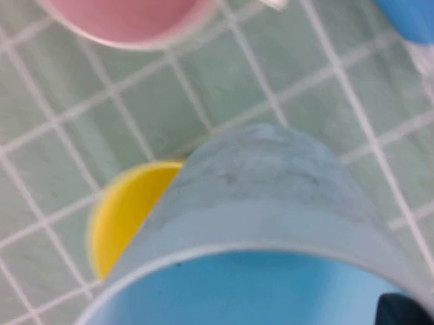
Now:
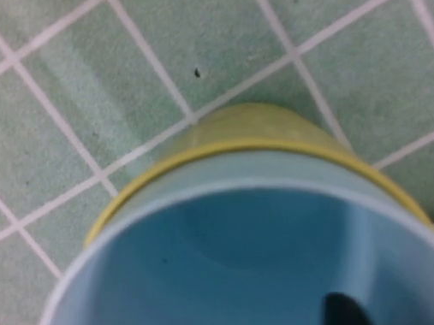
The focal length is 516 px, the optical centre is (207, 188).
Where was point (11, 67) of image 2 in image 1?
[53, 129]
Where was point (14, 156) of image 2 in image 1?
[47, 180]
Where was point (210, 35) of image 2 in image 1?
[167, 119]
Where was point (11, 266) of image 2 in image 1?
[36, 250]
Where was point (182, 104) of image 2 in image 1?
[150, 156]
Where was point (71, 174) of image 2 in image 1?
[80, 193]
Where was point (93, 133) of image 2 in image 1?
[96, 169]
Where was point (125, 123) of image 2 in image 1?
[116, 164]
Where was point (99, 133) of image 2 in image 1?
[100, 169]
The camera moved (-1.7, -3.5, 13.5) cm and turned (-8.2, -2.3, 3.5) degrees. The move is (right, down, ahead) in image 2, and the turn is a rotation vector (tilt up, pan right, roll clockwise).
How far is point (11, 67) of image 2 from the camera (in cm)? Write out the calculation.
In image 1: (53, 129)
Lens distortion: small
With the camera's turn undone = (53, 129) rotated by (8.2, 2.3, -3.5) degrees = (66, 63)
Disparity in x = 66 − 11 = 55 px
Pixels from centre = 66 − 207 = -141 px
Depth = (focal length × move right − pixels from centre × move ahead) / disparity = (516 × (-1.7) − (-141) × 13.5) / 55 = (-877.2 − (-1903.5)) / 55 = 1026.3 / 55 = 18.7 cm
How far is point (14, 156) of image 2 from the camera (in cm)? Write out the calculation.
In image 1: (47, 180)
Lens distortion: small
With the camera's turn undone = (47, 180) rotated by (8.2, 2.3, -3.5) degrees = (65, 115)
Disparity in x = 65 − 14 = 51 px
Pixels from centre = 65 − 207 = -142 px
Depth = (focal length × move right − pixels from centre × move ahead) / disparity = (516 × (-1.7) − (-142) × 13.5) / 51 = (-877.2 − (-1917)) / 51 = 1039.8 / 51 = 20.4 cm
